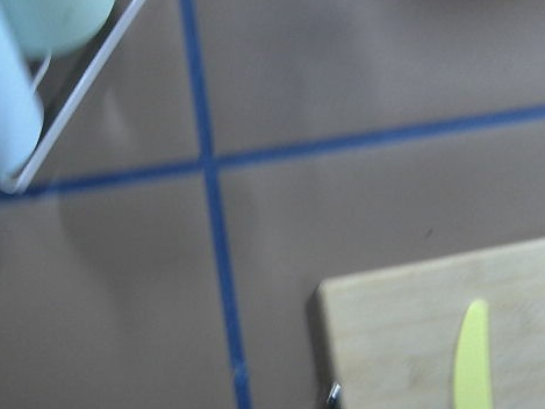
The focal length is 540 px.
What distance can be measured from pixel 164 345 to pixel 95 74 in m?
0.183

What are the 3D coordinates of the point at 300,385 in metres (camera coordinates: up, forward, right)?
(-0.117, 0.348, 0.018)

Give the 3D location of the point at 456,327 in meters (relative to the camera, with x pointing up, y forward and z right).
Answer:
(-0.077, 0.345, 0.115)

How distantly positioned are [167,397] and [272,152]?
0.173 metres

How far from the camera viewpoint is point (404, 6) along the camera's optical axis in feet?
1.222

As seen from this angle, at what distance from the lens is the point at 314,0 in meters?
0.367

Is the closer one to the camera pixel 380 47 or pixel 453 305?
pixel 453 305

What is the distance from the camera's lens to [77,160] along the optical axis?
0.347 metres

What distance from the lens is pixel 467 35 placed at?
37.5cm

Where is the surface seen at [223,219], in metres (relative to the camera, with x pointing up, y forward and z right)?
(-0.010, 0.353, -0.032)

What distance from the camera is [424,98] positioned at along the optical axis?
0.370 metres

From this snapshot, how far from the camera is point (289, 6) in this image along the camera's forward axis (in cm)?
36.6

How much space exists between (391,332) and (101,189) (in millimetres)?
206

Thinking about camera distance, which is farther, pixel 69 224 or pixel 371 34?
pixel 371 34

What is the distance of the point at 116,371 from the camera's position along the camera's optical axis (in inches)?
13.34

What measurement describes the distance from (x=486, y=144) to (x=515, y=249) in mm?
71

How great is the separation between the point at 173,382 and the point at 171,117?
0.172 metres

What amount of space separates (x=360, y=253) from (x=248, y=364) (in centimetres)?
10.3

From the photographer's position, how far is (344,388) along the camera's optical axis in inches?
13.31

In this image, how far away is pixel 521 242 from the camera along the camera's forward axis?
36.7cm
